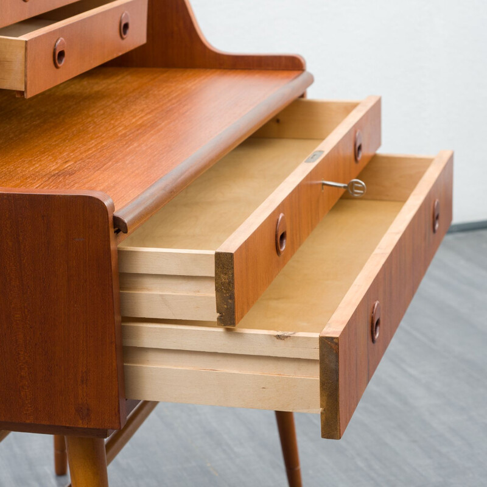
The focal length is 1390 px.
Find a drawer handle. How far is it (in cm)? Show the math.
Pixel: (375, 321)
Edges: (374, 343), (377, 301)
Apparent span = √((377 − 374)² + (343 − 301)²) = 42 px
Real span ≈ 4.3 cm
Distance = focal length × real span / apparent span = 1390 × 4.3 / 42 = 142.3 cm
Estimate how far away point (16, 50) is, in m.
1.405
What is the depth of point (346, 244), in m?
1.711
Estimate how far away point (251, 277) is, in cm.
134.2
